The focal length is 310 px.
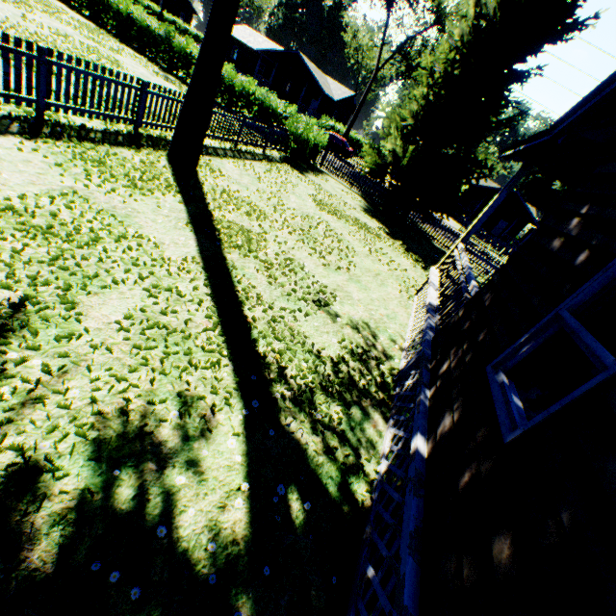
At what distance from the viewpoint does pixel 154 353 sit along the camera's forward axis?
3693 mm

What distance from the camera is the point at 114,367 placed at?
10.9 feet

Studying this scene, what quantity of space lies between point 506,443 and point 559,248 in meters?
2.36

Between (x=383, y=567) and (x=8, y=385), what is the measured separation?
3.67 meters

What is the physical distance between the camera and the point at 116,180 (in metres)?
6.25

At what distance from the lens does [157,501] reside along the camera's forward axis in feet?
8.58

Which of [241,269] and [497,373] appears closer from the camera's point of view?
[497,373]

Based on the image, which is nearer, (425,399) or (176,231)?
(425,399)

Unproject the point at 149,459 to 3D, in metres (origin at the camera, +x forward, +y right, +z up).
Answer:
(2.83, -1.45, -1.39)

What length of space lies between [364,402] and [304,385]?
1.10 meters

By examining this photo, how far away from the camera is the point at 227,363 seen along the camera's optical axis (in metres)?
4.04

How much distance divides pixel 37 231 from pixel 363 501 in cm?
549

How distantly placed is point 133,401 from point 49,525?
3.53 feet

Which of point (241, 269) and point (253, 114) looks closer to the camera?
point (241, 269)

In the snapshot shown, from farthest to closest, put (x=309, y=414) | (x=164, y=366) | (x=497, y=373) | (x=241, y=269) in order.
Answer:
(x=241, y=269), (x=309, y=414), (x=164, y=366), (x=497, y=373)

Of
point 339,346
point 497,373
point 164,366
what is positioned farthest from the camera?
point 339,346

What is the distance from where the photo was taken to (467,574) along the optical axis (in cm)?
180

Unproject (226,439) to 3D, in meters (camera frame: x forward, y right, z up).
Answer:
(3.32, -0.88, -1.42)

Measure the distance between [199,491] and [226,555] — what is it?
56cm

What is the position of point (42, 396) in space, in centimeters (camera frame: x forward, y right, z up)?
(273, -235, -78)

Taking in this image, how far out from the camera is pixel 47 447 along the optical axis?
2.49 m

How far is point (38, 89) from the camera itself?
21.1ft

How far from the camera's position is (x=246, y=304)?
5.26m
